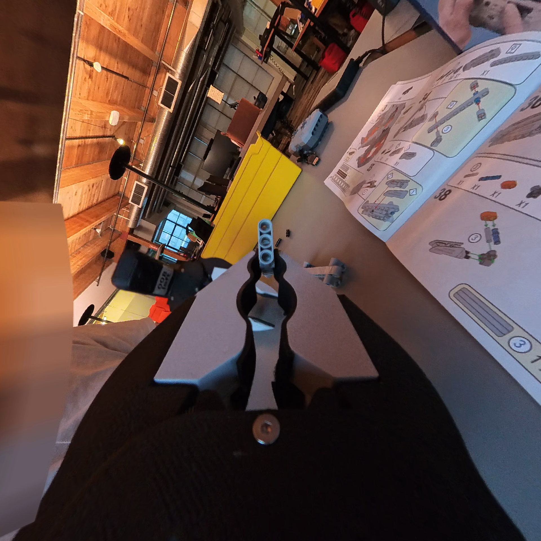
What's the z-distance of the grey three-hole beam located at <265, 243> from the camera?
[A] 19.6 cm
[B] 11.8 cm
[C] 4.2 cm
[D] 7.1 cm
[B] 11.8 cm
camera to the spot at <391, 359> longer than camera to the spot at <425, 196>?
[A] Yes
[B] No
[B] No
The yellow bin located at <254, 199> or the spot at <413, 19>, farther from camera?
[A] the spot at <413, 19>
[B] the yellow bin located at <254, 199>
[B] the yellow bin located at <254, 199>
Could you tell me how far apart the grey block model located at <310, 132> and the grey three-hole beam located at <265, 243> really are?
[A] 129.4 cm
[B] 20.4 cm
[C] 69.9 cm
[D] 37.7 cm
[D] 37.7 cm
